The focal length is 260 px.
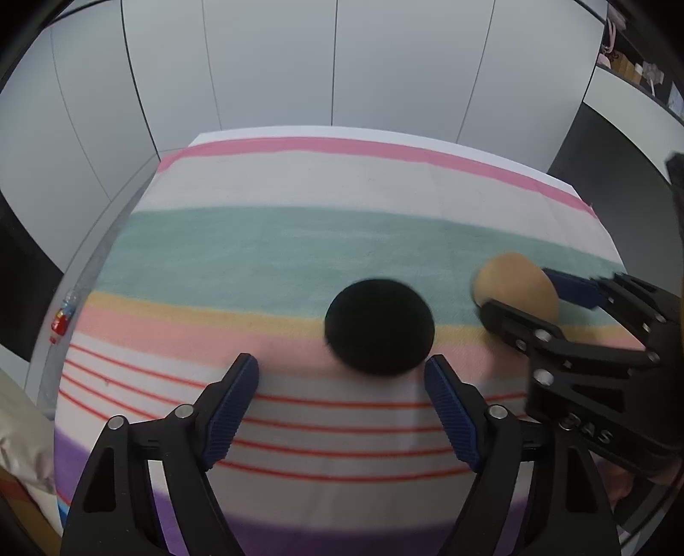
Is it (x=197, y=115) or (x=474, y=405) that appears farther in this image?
(x=197, y=115)

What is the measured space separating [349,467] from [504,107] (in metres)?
1.054

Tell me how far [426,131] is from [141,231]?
951 millimetres

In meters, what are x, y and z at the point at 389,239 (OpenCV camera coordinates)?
(0.032, -0.032, 0.168)

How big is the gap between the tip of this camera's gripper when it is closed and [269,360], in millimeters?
35

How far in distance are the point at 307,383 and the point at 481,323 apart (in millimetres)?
104

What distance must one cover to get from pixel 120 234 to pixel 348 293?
20.1 cm

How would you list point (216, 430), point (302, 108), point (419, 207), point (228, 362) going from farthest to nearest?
point (302, 108) > point (419, 207) > point (228, 362) > point (216, 430)

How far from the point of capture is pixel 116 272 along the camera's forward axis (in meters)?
0.144

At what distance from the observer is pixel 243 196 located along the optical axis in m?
0.184

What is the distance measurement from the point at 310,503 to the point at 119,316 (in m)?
0.157

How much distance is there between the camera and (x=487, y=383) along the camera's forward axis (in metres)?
0.120

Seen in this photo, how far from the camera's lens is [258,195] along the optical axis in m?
0.185

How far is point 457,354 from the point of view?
0.129 metres

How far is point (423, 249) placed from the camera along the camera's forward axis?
165mm

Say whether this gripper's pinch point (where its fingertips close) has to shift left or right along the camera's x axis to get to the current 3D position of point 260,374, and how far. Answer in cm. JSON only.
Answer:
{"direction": "left", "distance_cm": 3.8}

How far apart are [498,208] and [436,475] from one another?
0.708ft

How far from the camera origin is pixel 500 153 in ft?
2.578

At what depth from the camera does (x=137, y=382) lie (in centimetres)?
10.8

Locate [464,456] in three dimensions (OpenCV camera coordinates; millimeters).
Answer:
(37, 50, 60)

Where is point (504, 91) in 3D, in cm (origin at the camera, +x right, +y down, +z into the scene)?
(55.8, -67.0, 56.9)

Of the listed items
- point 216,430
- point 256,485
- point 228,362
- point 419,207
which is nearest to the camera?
point 216,430

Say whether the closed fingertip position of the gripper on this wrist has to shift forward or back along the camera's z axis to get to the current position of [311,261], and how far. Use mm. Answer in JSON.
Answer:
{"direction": "forward", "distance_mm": 25}

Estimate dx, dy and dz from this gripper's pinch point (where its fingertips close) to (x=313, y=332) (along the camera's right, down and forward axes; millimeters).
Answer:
(-13, -13, 2)

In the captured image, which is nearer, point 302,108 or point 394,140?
point 394,140

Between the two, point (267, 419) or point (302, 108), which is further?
point (302, 108)

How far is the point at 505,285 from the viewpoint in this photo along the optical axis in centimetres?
12.9
